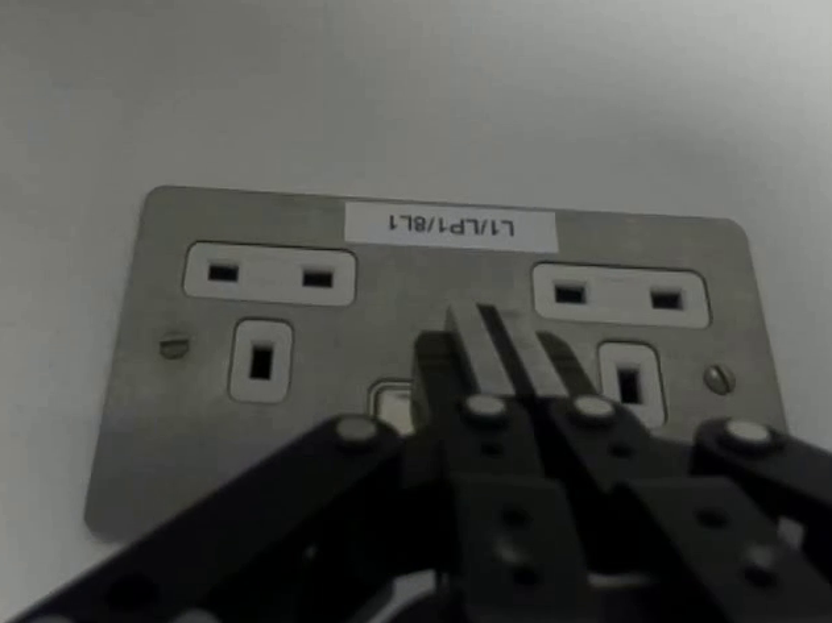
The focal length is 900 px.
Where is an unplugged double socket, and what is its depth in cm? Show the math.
Pixel: (388, 324)
Endpoints: (111, 370), (752, 260)
Apparent span = √((752 - 111)² + (370 - 260)²) = 650 px
True span ≈ 15.2 cm
Distance = focal length × true span / apparent span = 900 × 15.2 / 650 = 21.0 cm
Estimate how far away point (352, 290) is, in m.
0.210
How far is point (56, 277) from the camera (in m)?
0.212
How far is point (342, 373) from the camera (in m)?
0.199
